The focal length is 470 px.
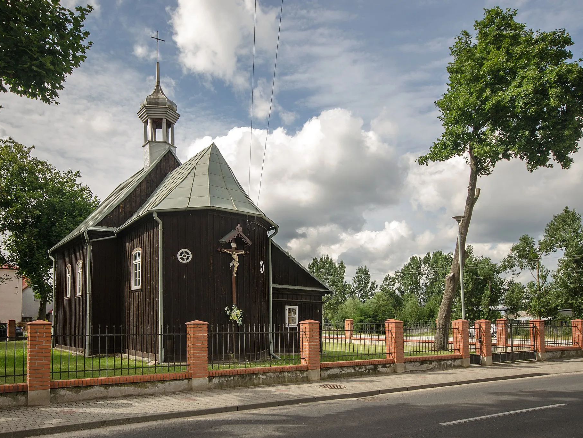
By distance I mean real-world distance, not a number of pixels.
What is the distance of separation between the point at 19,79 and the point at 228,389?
8526 mm

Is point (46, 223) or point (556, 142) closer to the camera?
point (556, 142)

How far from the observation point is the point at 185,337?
14861mm

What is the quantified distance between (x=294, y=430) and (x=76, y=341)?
14796 mm

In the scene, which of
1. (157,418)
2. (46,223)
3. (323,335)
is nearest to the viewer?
(157,418)

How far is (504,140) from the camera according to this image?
801 inches

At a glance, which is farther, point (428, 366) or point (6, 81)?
point (428, 366)

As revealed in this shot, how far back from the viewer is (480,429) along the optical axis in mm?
7461

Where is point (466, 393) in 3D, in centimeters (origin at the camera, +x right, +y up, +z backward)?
(408, -408, -1122)

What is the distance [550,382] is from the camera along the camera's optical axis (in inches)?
520

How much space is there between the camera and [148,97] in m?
22.3

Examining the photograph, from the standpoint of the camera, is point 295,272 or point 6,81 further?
point 295,272

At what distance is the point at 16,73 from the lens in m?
10.2

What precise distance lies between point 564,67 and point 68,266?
886 inches

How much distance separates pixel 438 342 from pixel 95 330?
45.8 feet

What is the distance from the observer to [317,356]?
12831 mm

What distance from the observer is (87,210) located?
33.0 metres

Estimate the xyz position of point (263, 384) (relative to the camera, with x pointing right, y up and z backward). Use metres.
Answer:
(-0.72, -4.15, -11.92)

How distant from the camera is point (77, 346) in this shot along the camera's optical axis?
57.2 feet

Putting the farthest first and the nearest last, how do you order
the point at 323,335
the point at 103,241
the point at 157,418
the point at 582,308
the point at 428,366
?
the point at 582,308
the point at 323,335
the point at 103,241
the point at 428,366
the point at 157,418

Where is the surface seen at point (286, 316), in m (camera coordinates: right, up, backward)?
(-0.20, -3.96, -19.21)

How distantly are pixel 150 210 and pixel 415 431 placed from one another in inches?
414

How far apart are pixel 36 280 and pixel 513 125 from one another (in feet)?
100.0
